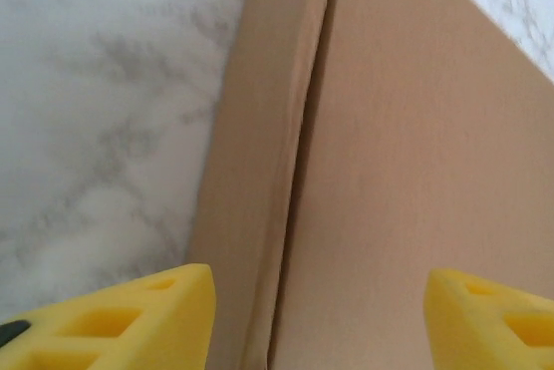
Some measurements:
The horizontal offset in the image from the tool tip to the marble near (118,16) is 6.8 cm to the left.
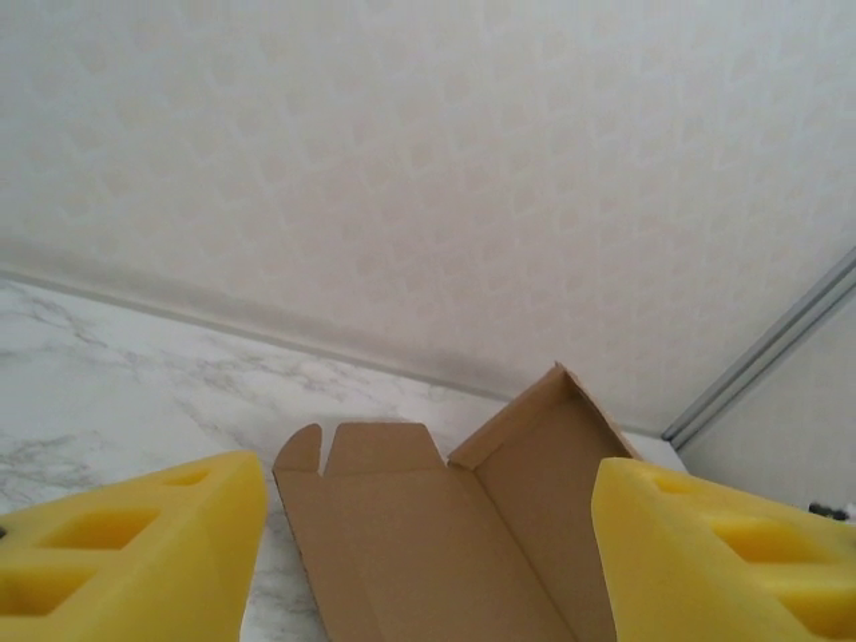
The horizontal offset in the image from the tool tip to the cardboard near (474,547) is 3.9 cm to the right.
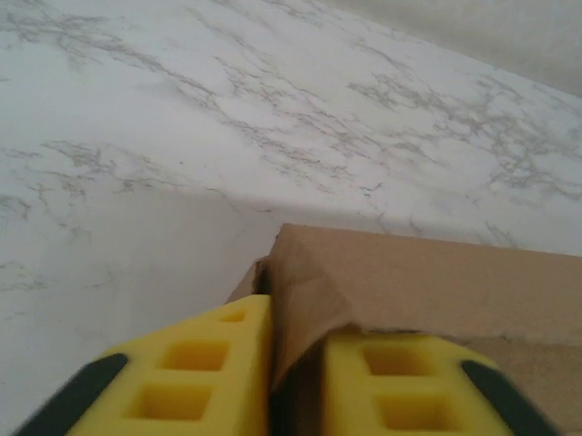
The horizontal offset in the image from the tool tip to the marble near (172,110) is 10.7 cm to the left.
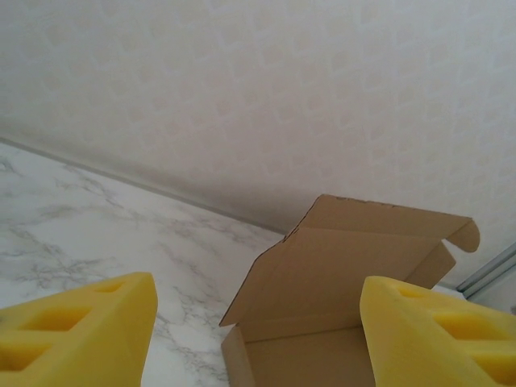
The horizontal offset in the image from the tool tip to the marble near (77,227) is 26.4 cm to the left.
